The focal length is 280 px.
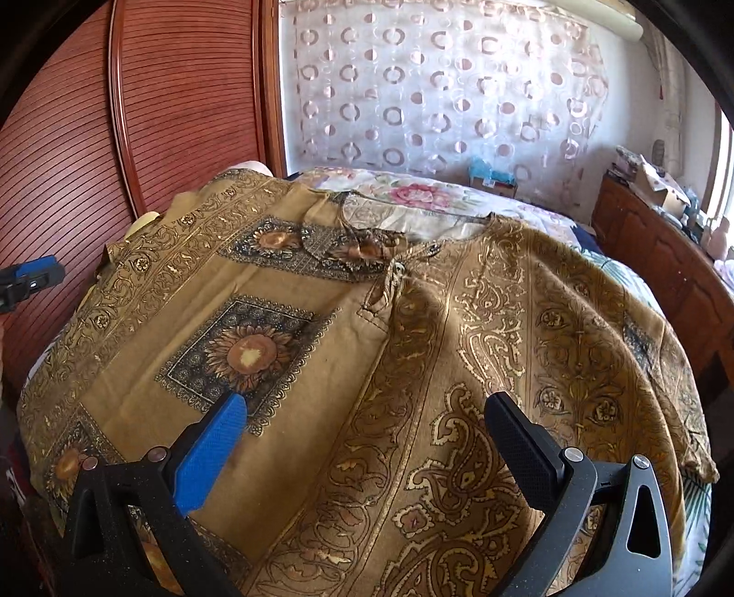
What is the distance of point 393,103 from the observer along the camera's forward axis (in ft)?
5.069

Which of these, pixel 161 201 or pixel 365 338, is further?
pixel 161 201

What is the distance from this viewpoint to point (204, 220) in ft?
0.888

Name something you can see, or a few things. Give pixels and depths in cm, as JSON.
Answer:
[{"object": "mustard-brown patterned cotton tunic", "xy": [367, 349], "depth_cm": 17.5}, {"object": "floral-quilted bed", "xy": [413, 193], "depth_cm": 112.8}]

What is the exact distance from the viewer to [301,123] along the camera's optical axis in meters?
1.815

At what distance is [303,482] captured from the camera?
0.371ft

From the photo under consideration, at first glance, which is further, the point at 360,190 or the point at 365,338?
the point at 360,190

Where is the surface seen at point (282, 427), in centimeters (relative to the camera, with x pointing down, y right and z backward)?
(5.8, -4.2, -13.3)

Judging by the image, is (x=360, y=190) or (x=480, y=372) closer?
(x=480, y=372)

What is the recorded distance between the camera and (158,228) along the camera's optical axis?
0.763ft

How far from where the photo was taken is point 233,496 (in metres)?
0.105

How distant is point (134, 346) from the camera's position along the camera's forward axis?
0.174 metres

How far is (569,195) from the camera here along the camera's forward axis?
1.486 m

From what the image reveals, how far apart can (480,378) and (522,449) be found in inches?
2.51

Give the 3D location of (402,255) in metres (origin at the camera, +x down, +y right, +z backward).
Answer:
(-0.047, 0.031, -0.229)

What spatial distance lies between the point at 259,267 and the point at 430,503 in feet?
0.750

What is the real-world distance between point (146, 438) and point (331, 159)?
7.330 feet

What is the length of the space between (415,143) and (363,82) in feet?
1.934
